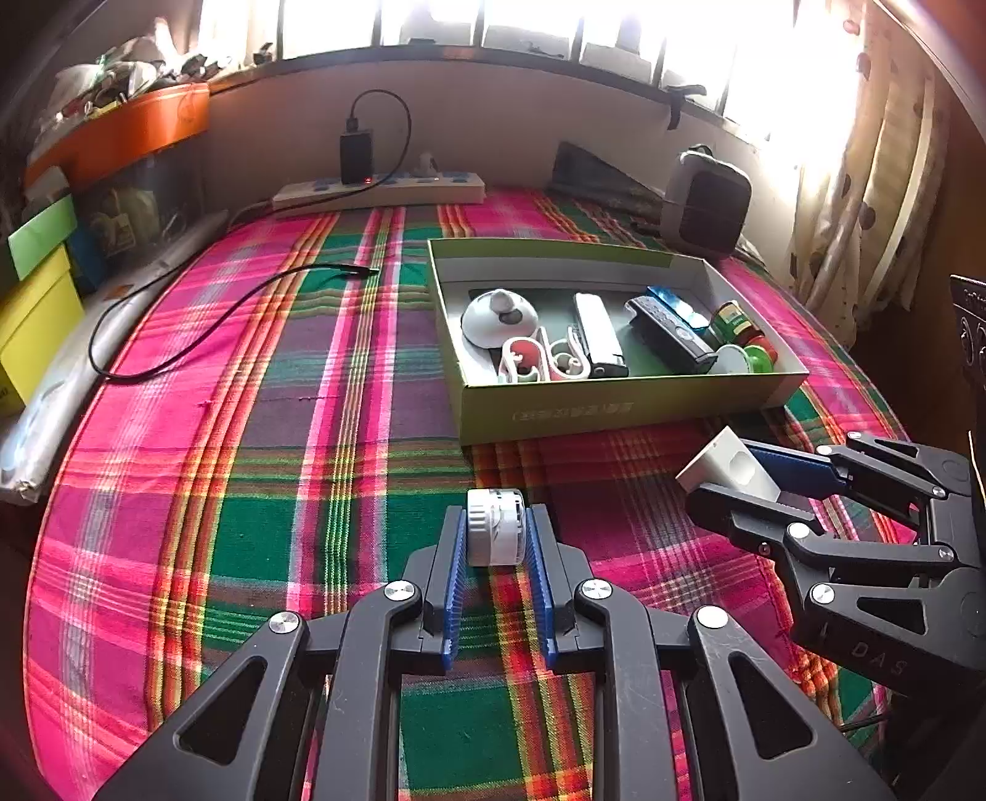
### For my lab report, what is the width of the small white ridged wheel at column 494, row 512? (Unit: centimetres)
1.8 centimetres

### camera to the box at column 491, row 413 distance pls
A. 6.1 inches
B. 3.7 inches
A. 6.1 inches

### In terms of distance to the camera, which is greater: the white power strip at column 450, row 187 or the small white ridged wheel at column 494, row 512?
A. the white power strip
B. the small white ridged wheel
A. the white power strip

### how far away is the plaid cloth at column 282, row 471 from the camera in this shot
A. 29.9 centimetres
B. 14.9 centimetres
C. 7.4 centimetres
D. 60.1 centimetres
B. 14.9 centimetres

